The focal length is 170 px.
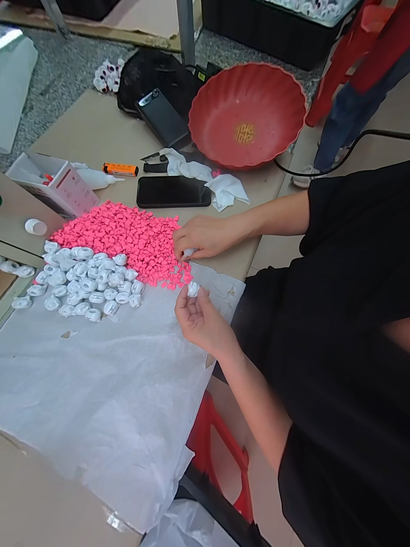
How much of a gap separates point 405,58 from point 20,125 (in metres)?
1.470

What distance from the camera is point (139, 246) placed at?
33.0cm

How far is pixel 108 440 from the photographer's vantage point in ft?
0.861

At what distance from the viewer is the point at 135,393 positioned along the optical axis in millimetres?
271

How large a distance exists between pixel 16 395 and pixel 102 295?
0.651ft

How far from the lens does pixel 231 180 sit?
38.7cm

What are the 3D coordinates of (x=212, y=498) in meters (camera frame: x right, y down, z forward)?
(0.017, 0.513, 0.397)

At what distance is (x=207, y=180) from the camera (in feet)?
1.291

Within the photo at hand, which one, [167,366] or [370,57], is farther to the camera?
[370,57]

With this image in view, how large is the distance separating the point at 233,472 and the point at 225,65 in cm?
165.3

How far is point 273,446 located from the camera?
23.2cm

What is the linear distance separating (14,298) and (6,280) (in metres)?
0.042

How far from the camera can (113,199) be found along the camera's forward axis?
1.314 ft

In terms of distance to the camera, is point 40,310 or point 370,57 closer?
point 40,310

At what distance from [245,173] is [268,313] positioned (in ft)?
1.076

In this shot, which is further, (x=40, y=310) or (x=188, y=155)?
(x=188, y=155)

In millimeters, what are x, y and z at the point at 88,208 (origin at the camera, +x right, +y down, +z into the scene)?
(-248, -138, 369)

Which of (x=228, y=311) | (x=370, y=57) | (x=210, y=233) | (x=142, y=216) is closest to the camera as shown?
(x=210, y=233)

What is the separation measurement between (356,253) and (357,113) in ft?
3.568

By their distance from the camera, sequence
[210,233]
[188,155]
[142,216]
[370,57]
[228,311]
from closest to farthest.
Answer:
[210,233] < [228,311] < [142,216] < [188,155] < [370,57]

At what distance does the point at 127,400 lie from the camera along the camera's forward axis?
0.269m

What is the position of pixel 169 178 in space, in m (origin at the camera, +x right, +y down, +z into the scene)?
(-0.082, -0.220, 0.403)

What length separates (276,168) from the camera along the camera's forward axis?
0.403 m
